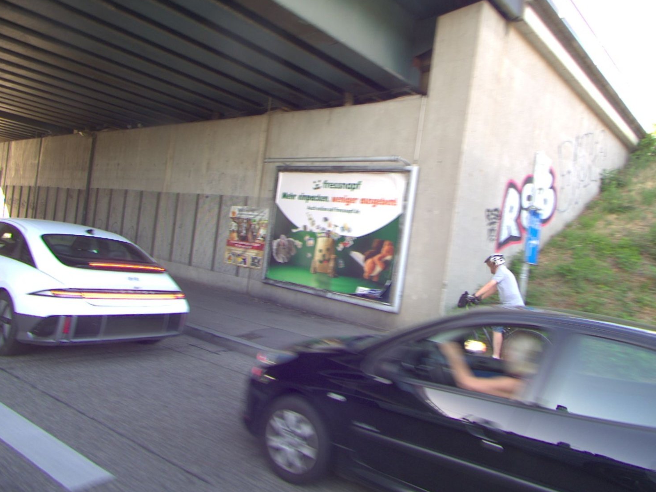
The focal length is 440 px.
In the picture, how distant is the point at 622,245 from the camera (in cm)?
931

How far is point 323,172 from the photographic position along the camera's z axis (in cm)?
977

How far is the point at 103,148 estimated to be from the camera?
17.0 m

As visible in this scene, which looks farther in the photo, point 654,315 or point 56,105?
point 56,105

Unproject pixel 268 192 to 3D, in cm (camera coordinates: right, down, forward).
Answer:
(-146, -126, 1109)

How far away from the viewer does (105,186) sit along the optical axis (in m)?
16.7

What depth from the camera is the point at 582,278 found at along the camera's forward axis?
8620 millimetres

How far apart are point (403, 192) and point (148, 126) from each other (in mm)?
12199

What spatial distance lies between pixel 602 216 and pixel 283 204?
852 centimetres

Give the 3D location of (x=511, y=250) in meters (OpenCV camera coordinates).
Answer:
(4.08, 0.09, 9.43)

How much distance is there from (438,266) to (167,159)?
9898mm

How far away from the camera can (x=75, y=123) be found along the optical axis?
1868cm

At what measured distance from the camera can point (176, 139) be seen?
14.0m

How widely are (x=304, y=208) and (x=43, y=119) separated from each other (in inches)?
588

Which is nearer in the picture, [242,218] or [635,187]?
[242,218]

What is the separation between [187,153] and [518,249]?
973 centimetres

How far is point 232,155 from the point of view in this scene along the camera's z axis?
12.1m

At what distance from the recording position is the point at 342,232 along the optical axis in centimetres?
933

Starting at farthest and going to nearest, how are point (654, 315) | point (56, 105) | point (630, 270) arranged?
point (56, 105) → point (630, 270) → point (654, 315)

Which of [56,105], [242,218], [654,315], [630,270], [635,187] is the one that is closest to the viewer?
[654,315]

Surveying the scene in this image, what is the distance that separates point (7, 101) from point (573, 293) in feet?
62.1

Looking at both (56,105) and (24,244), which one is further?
(56,105)

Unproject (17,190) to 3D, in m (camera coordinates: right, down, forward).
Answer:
(-14.90, -2.53, 22.51)
